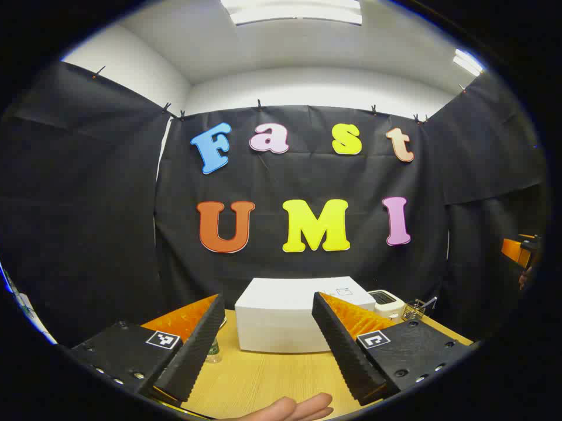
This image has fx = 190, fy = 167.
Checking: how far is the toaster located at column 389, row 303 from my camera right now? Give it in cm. 49.6 cm
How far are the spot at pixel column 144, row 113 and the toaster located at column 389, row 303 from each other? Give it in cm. 170.1 cm
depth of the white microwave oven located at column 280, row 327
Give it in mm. 400 mm
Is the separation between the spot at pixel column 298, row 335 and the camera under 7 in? No
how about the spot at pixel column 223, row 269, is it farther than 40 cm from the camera Yes
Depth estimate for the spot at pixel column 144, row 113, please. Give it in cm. 81.6 cm
